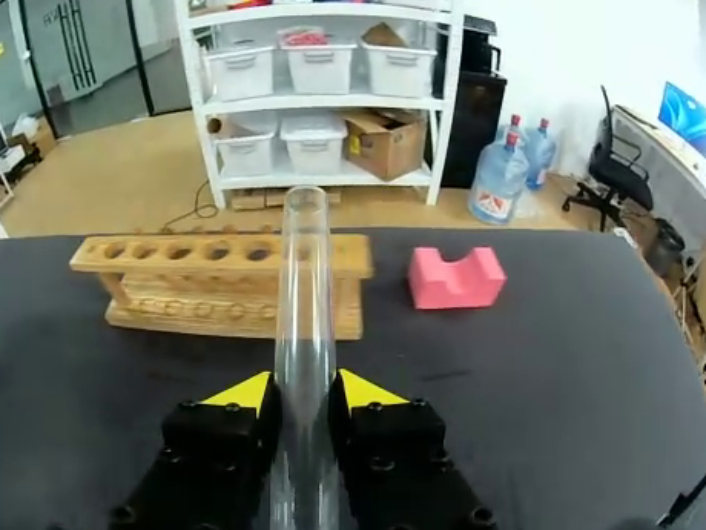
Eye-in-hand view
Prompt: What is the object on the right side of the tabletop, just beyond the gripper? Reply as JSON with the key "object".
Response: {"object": "pink block with a curved notch in the top"}

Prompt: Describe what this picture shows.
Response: A gripper holds a clear tube over a dark table with a wooden rack and a pink block on it, with white shelves, large water bottles and an office chair in the room behind.

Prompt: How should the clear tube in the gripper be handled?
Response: Hold it gently but steadily and keep it from knocking against anything, since it may be made of glass and could break.

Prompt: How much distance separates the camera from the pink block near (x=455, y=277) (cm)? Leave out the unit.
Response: 29.5

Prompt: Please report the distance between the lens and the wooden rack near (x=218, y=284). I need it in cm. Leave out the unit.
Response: 26.8

